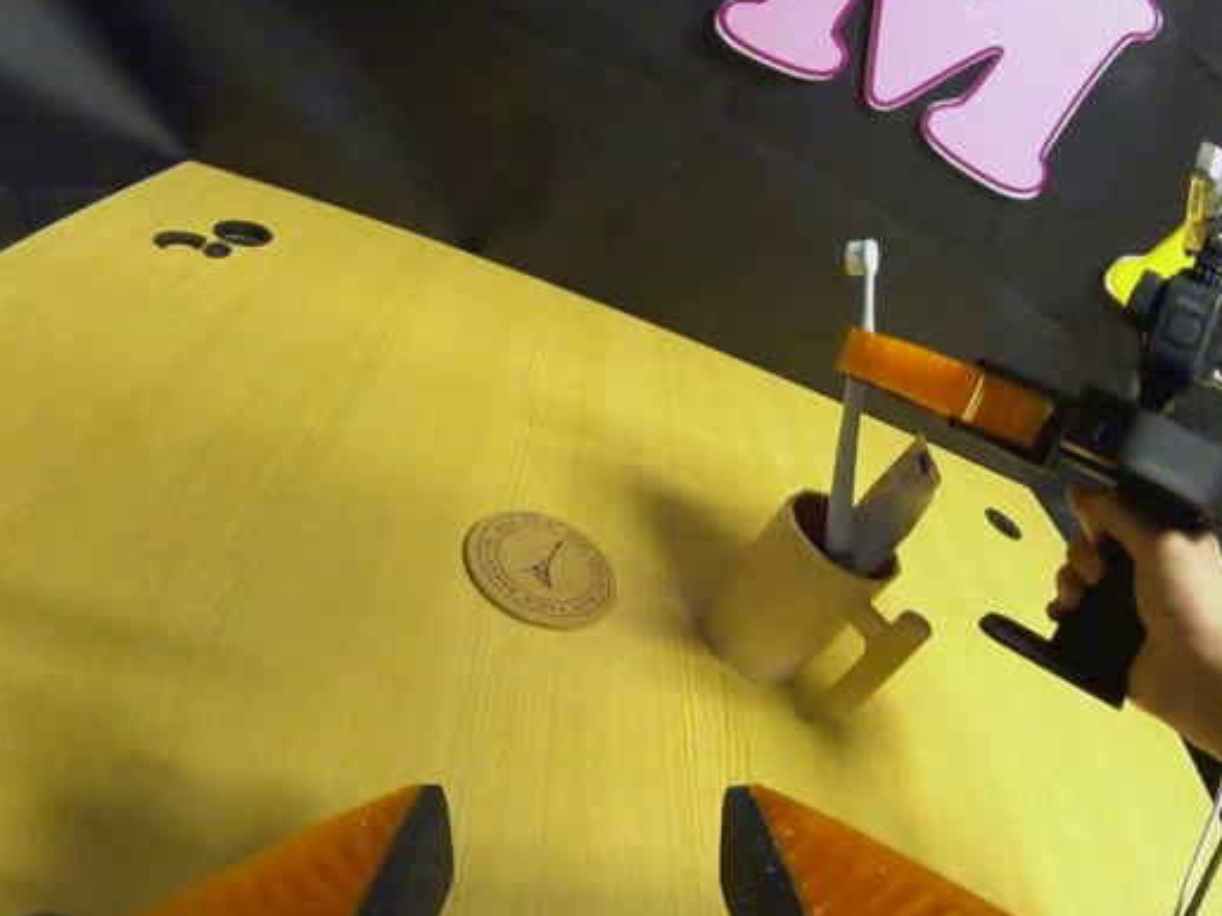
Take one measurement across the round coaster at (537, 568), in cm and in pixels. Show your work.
Actual span ≈ 9.1 cm
Opposite edges: (467, 534), (610, 605)
Apparent span = sqrt((610 - 467)^2 + (605 - 534)^2) = 160 px
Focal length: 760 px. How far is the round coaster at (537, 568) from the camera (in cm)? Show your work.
Depth = focal length * actual span / apparent span = 760 * 9.1 / 160 = 43.2 cm
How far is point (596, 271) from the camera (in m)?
0.72
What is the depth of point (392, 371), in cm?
51.4
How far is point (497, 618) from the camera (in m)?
0.38
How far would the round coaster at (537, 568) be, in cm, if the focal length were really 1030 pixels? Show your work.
Depth = focal length * actual span / apparent span = 1030 * 9.1 / 160 = 58.6 cm
